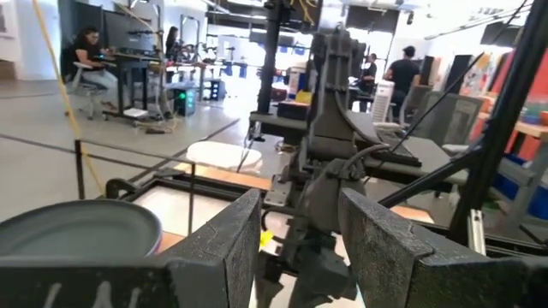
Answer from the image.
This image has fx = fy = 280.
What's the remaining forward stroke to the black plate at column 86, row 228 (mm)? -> ~254 millimeters
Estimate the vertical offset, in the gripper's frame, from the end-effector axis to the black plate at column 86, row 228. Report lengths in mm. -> down by 187 millimeters
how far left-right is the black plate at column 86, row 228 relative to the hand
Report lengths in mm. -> left by 296 millimeters
